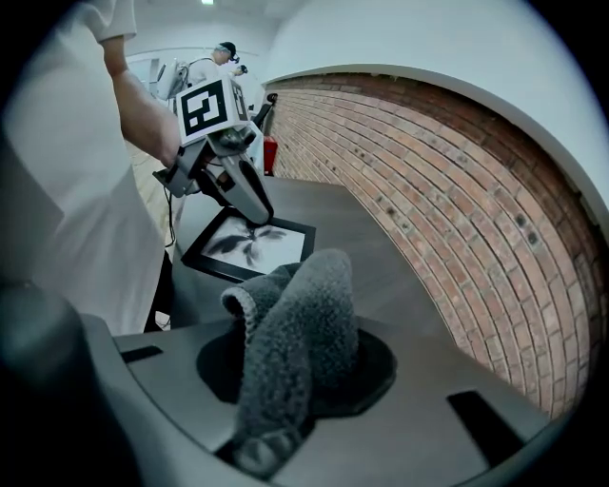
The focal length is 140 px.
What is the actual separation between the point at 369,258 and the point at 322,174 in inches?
31.90

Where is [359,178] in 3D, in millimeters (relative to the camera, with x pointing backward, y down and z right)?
(-759, -364, 314)

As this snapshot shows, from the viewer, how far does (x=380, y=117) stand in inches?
22.14

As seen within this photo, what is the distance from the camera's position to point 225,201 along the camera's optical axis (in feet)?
0.692

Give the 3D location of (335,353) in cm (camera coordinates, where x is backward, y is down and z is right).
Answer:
(-7.6, 6.9, 1.9)

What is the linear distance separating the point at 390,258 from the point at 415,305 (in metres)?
0.207

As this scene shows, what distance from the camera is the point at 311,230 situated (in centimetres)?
21.4

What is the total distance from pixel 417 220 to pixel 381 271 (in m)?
0.287

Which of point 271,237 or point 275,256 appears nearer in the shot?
point 275,256

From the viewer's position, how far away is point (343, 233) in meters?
0.536

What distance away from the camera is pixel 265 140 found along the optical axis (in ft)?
5.730

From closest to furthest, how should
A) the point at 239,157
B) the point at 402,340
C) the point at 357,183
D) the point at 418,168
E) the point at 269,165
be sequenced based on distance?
the point at 239,157 → the point at 402,340 → the point at 418,168 → the point at 357,183 → the point at 269,165

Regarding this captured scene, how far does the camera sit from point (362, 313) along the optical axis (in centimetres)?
34.6

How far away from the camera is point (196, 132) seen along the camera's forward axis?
108 mm

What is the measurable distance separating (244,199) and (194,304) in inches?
9.48

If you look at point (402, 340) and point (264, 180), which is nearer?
point (402, 340)

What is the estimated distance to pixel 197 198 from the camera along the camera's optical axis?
413 millimetres

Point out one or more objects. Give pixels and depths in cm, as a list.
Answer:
- grey fluffy cloth (295, 333): 7.9 cm
- brick wall (429, 189): 45.1 cm
